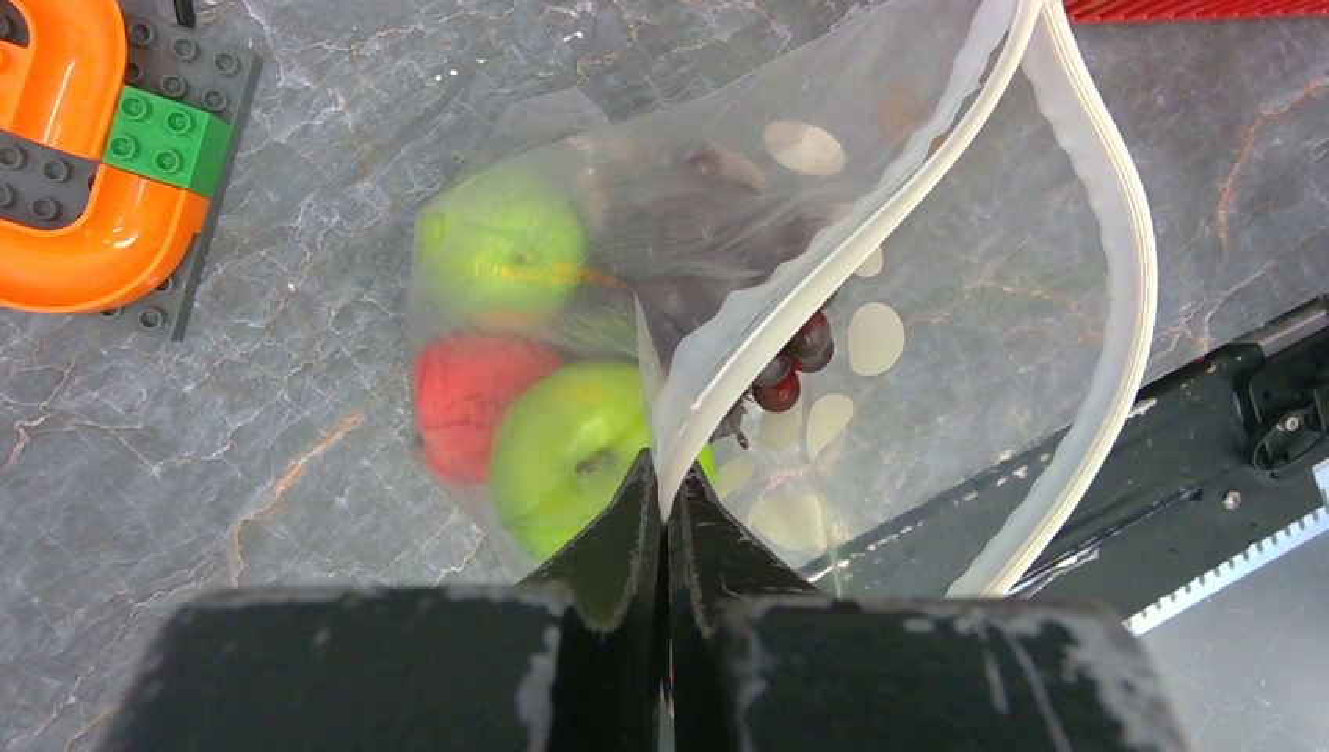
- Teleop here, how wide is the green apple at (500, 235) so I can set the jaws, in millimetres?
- 72 mm
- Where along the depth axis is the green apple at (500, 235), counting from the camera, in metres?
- 0.290 m
